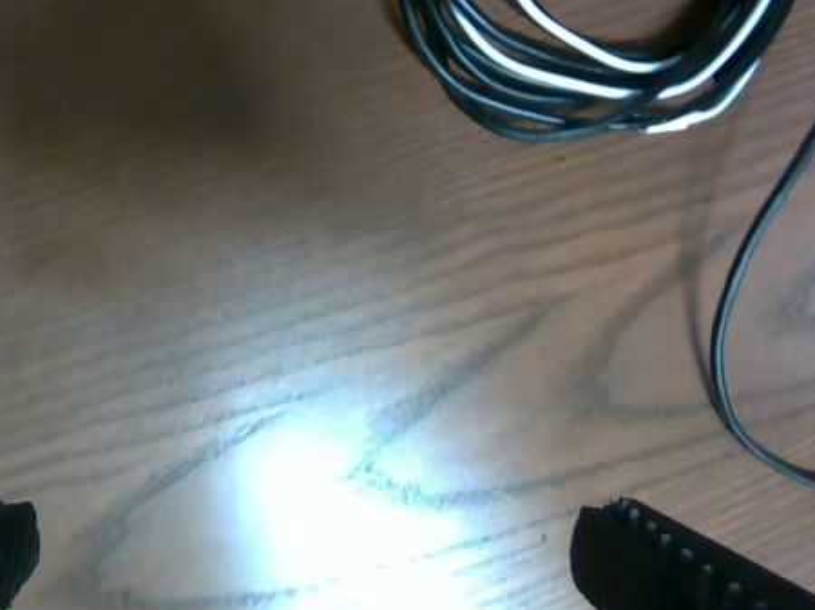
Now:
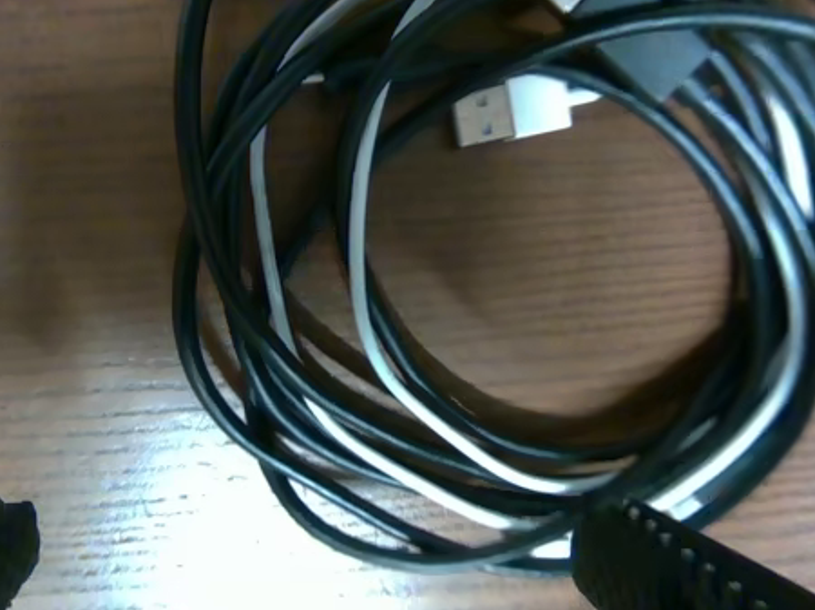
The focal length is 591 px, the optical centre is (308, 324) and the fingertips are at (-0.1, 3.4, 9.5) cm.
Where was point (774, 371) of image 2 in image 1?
out of view
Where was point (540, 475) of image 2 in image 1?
[639, 60]
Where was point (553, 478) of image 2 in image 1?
[647, 62]
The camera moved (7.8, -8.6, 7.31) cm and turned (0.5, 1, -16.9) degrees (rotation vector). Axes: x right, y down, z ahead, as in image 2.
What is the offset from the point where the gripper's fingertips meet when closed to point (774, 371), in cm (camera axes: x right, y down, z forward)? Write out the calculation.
In image 1: out of view, so can't triangulate
Estimated depth ~ 13.9 cm
Right of the camera = (x - centre x) * depth / focal length = (774 - 308) * 13.9 / 591 = 11.0 cm
Down from the camera = (y - centre y) * depth / focal length = (371 - 324) * 13.9 / 591 = 1.1 cm
Offset = (right, down, depth) - fingertips = (11.0, 1.1, 13.9) - (-0.1, 3.4, 9.5) = (11.1, -2.3, 4.4) cm
Between the fingers? no
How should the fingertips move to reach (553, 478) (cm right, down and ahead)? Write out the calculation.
In image 1: (647, 62)
Lens distortion: small
Without the rotation = (647, 62) rotated by (-0.5, -1, 16.9) degrees = (692, 177)
Disparity in y = 177 - 478 = -301 px
Pixels from centre = 177 - 324 = -147 px
Depth = (focal length * move down - pixels from centre * move ahead) / disparity = (591 * (-8.6) - (-147) * 7.31) / (-301) = (-5082.6 - (-1074.57)) / (-301) = -4008.03 / (-301) = 13.3 cm
Right of the camera = (x - centre x) * depth / focal length = (553 - 308) * 13.3 / 591 = 5.5 cm
Down from the camera = (y - centre y) * depth / focal length = (478 - 324) * 13.3 / 591 = 3.5 cm
Offset = (right, down, depth) - fingertips = (5.5, 3.5, 13.3) - (-0.1, 3.4, 9.5) = (5.6, 0.1, 3.8) cm
Between the fingers? no
